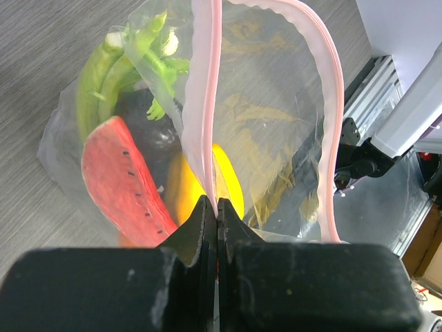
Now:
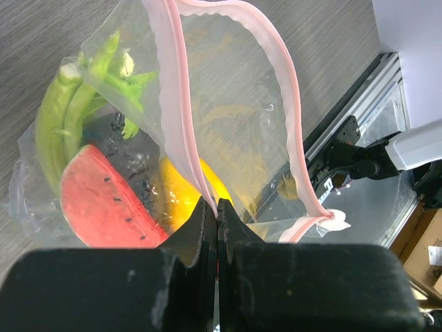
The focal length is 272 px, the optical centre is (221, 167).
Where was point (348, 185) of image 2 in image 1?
[352, 187]
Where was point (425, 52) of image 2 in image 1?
[416, 53]
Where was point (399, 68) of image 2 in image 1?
[394, 70]
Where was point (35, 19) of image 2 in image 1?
[47, 42]
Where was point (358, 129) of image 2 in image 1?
[357, 131]
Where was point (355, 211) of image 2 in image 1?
[363, 213]
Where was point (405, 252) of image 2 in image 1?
[426, 258]
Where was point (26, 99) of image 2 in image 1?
[39, 111]
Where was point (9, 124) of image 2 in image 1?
[25, 133]
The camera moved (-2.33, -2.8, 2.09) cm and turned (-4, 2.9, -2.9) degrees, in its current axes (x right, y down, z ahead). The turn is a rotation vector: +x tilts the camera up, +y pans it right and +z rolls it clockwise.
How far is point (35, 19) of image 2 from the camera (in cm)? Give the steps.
Same point in image 1: (47, 42)
Lens distortion: small
Without the rotation = (47, 42) rotated by (4, -2.9, 2.9) degrees = (27, 3)
Parallax in y = 3 - 19 = -16 px
Pixels from centre = 3 - 167 = -164 px
Depth = (focal length * move down - pixels from centre * move ahead) / parallax = (272 * (-2.8) - (-164) * 2.09) / (-16) = (-761.6 - (-342.76)) / (-16) = -418.84 / (-16) = 26.2 cm
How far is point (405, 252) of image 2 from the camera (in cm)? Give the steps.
Same point in image 1: (426, 258)
Lens distortion: small
Without the rotation = (426, 258) rotated by (4, -2.9, 2.9) degrees = (397, 244)
Parallax in x = 397 - 405 = -8 px, too small to triangulate
Estimated depth ≈ 121.2 cm
